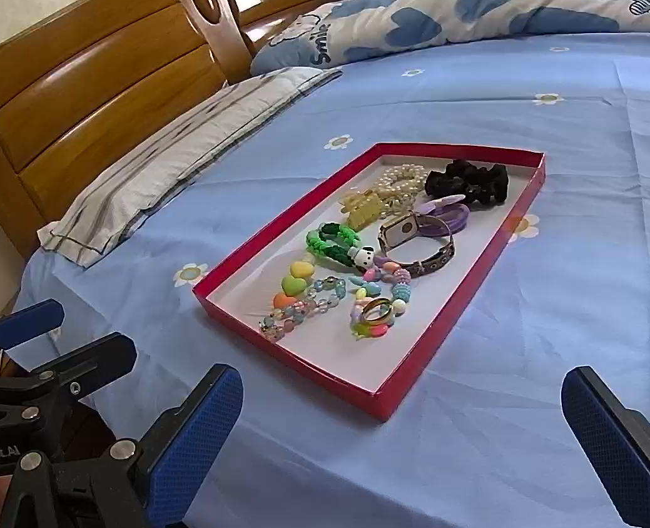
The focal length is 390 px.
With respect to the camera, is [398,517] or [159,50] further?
[159,50]

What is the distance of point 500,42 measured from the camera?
29.94 inches

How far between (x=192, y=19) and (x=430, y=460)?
134.3 centimetres

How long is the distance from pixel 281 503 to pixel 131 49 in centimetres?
118.8

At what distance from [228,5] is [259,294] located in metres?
1.25

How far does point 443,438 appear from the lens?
0.605ft

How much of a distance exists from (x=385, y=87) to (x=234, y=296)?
0.56 metres

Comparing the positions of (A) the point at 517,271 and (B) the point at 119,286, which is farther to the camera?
(B) the point at 119,286

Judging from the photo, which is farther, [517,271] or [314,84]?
[314,84]

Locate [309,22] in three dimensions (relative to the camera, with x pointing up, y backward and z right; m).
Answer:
(0.756, -1.048, -0.080)

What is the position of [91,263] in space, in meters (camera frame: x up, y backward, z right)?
(-0.001, -0.573, -0.405)

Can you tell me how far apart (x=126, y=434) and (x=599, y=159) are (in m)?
0.53

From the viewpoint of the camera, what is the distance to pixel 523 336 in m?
0.21

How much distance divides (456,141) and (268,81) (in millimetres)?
608

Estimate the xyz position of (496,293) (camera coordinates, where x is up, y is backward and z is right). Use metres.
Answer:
(-0.021, -0.250, 0.119)

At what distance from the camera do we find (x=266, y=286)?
34.9 cm

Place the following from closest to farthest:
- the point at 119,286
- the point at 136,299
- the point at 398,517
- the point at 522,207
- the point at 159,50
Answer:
the point at 398,517, the point at 522,207, the point at 136,299, the point at 119,286, the point at 159,50

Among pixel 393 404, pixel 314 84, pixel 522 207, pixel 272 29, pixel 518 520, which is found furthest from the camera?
pixel 272 29

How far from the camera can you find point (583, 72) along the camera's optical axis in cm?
49.2

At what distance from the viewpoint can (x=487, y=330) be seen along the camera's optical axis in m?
0.23

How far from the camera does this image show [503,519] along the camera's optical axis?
0.13m

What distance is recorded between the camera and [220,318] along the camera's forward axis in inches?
12.41

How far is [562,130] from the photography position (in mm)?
381
